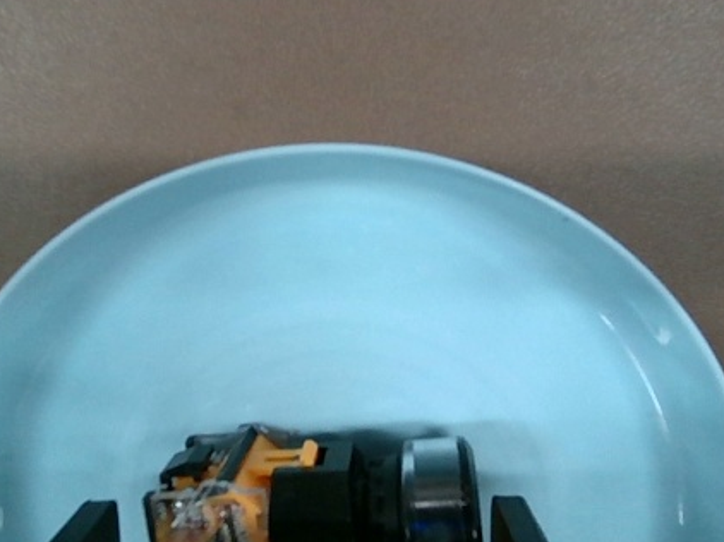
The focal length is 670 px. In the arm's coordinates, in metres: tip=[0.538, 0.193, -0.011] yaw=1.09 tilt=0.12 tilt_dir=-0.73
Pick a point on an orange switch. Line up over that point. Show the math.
Orange switch: pixel (311, 532)
Going straight down, the gripper lands at: (308, 514)
Gap right in the image ≈ 0.005 m
Gap up in the image ≈ 0.015 m, ignoring height (the point only appears below the landing spot because of the viewpoint)
Image right, in the arm's axes = (cos(yaw), sin(yaw)) = (cos(1.09), sin(1.09)) = (0.462, 0.887)
Image up, in the arm's axes = (-sin(yaw), cos(yaw)) = (-0.887, 0.462)
Move = gap right · image right + gap up · image up = 0.005 · (0.462, 0.887) + 0.015 · (-0.887, 0.462) = (-0.011, 0.011) m
Target = tip + move = (0.538, 0.193) + (-0.011, 0.011) = (0.527, 0.204) m
Distance to move = √((-0.011)² + 0.011²) = 0.016 m
Lined up before moving (within 0.02 m)? 0.016 < 0.02, so yes
